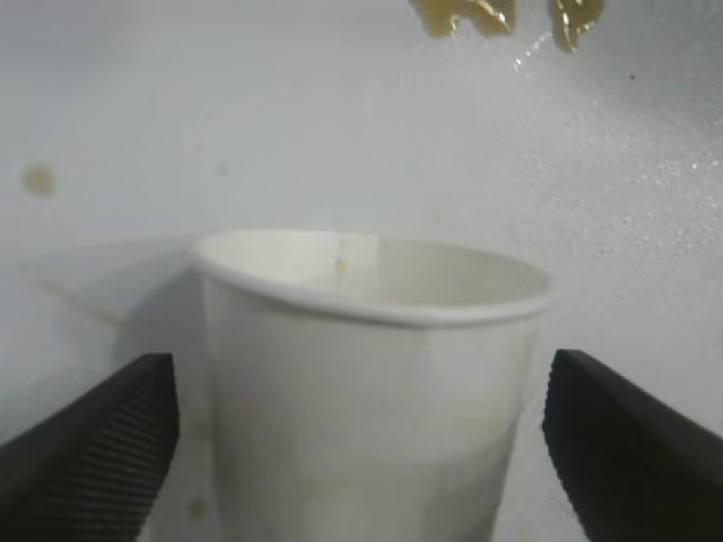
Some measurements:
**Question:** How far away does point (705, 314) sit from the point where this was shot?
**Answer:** Approximately 16.3 cm.

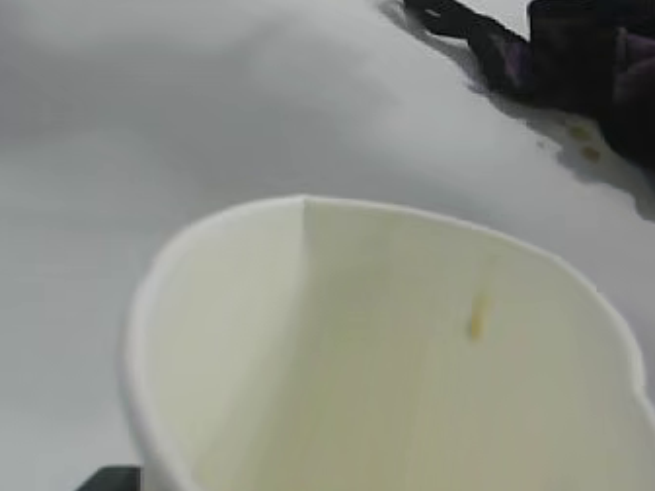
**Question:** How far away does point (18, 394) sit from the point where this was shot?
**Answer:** Approximately 23.2 cm.

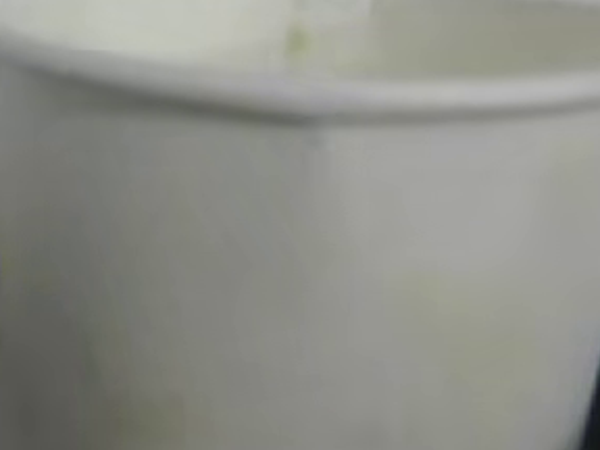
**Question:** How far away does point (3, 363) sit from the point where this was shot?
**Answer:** Approximately 13.9 cm.

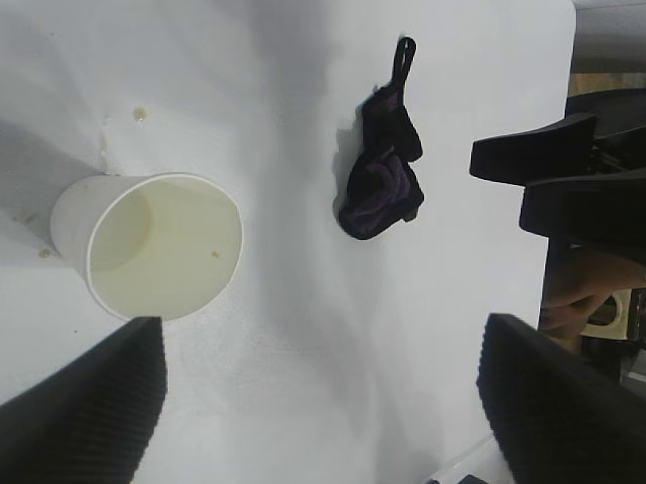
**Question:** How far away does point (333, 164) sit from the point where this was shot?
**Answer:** Approximately 39.6 cm.

